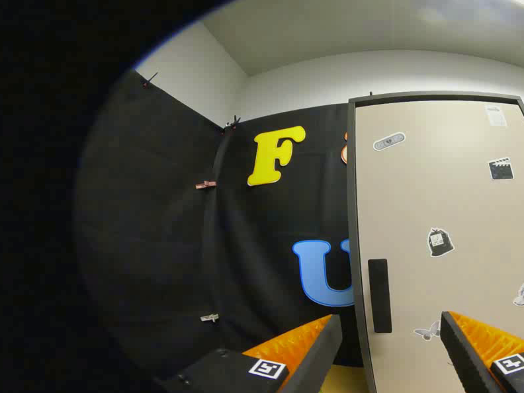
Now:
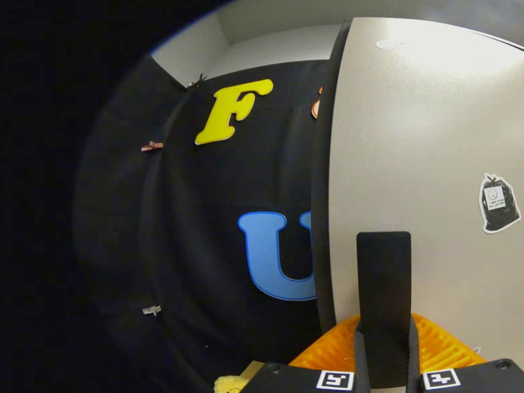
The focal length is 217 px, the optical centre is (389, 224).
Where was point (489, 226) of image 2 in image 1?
[434, 254]
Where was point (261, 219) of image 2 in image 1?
[311, 245]
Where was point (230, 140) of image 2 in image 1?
[278, 182]
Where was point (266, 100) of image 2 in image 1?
[302, 146]
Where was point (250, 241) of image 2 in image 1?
[302, 263]
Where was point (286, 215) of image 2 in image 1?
[330, 242]
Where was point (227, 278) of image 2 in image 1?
[283, 290]
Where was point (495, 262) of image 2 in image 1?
[444, 274]
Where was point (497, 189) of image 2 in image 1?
[438, 235]
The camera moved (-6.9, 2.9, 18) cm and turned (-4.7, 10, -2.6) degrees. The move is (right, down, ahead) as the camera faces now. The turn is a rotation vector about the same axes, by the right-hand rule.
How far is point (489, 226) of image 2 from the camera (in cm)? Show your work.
Same point in image 1: (434, 254)
Lens distortion: too large to triangulate
Depth by eye ≈ 17.5 cm
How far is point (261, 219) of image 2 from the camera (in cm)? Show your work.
Same point in image 1: (311, 245)
Lens distortion: too large to triangulate
Depth by eye ≈ 52.9 cm
